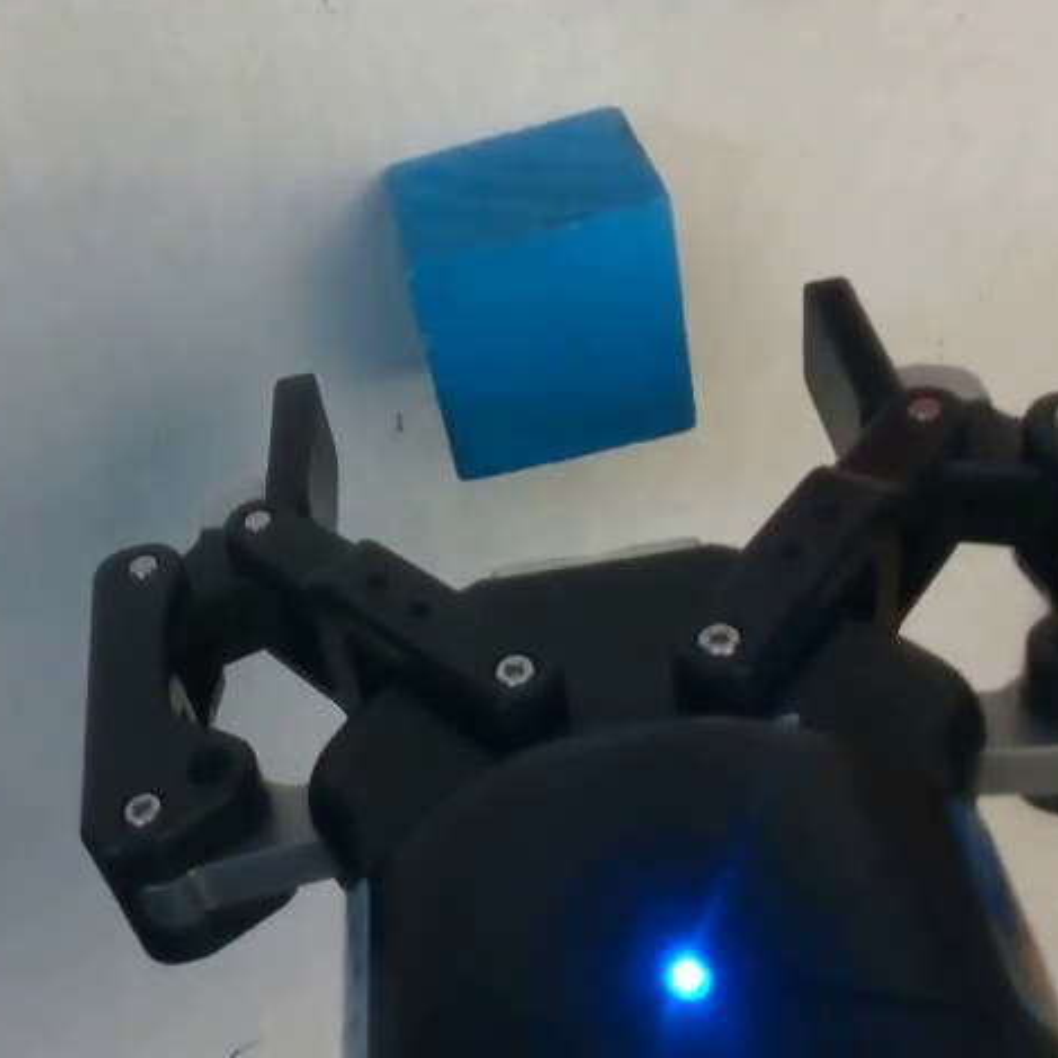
Q: need width of the blue block at 539,248
Use a full sentence.
A: The width across the blue block at 539,248 works out to 1.9 inches.
Q: depth of the blue block at 539,248
Use a full sentence.
A: The blue block at 539,248 lies at roughly 9.8 inches from the camera.
